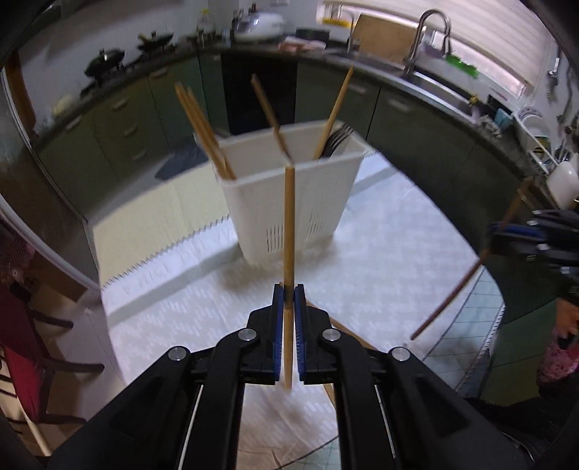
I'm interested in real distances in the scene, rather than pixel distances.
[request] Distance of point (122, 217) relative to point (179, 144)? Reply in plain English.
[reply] The Euclidean distance from point (179, 144) to point (122, 217) measures 60.0 inches.
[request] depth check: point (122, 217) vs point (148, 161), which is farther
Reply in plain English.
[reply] Out of point (122, 217) and point (148, 161), the one further from the camera is point (148, 161).
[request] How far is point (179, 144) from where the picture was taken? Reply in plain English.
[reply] In this image, the depth of point (179, 144) is roughly 61.3 inches.
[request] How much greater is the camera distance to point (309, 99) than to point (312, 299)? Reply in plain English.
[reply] Taking point (312, 299) as the reference, point (309, 99) is farther away by 24.7 inches.
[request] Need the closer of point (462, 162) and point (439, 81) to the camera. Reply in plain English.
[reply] Of point (439, 81) and point (462, 162), the one nearer the lens is point (462, 162).
